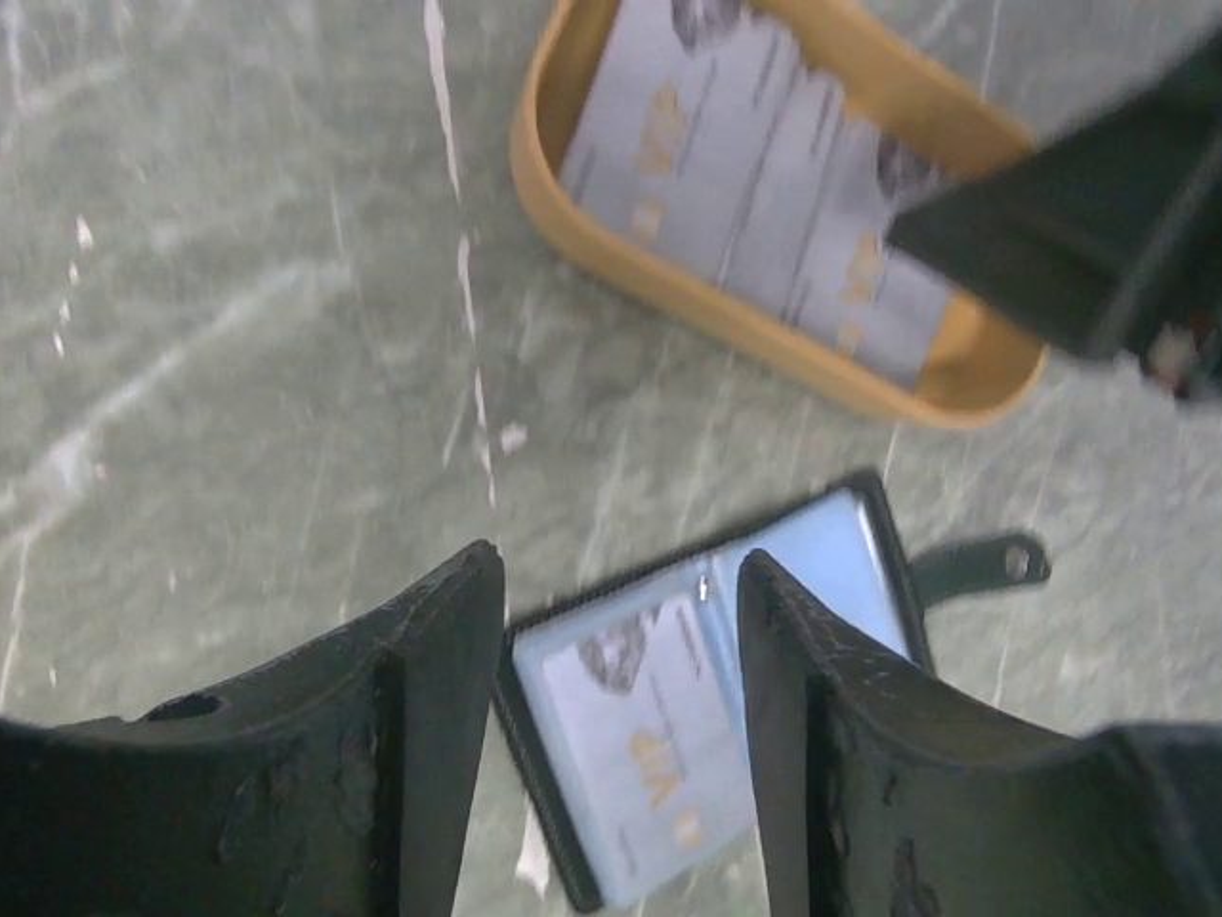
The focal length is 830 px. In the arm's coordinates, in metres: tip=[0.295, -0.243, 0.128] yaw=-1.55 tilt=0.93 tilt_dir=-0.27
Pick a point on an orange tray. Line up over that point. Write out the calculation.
Orange tray: pixel (909, 96)
Where the gripper would land: (497, 514)
Gap right in the picture ≈ 0.126 m
Gap up in the picture ≈ 0.138 m
Picture right, in the arm's axes = (cos(yaw), sin(yaw)) = (cos(-1.55), sin(-1.55)) = (0.021, -1.000)
Picture up, in the arm's axes = (-sin(yaw), cos(yaw)) = (1.000, 0.021)
Move = gap right × picture right + gap up × picture up = 0.126 × (0.021, -1.000) + 0.138 × (1.000, 0.021) = (0.141, -0.123) m
New position = tip + move = (0.295, -0.243) + (0.141, -0.123) = (0.436, -0.366) m
Length of the move = √(0.141² + (-0.123)²) = 0.187 m
Lined up before the move (within 0.02 m)? 0.187 ≥ 0.02, so no
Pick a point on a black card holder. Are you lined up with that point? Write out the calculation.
Black card holder: pixel (860, 482)
Where the gripper would land: (497, 514)
Gap right in the picture ≈ 0.130 m
Gap up in the picture ≈ 0.010 m
Picture right, in the arm's axes = (cos(yaw), sin(yaw)) = (cos(-1.55), sin(-1.55)) = (0.021, -1.000)
Picture up, in the arm's axes = (-sin(yaw), cos(yaw)) = (1.000, 0.021)
Move = gap right × picture right + gap up × picture up = 0.130 × (0.021, -1.000) + 0.010 × (1.000, 0.021) = (0.013, -0.130) m
New position = tip + move = (0.295, -0.243) + (0.013, -0.130) = (0.308, -0.373) m
Length of the move = √(0.013² + (-0.130)²) = 0.131 m
Lined up (within 0.02 m)? 0.131 ≥ 0.02, so no
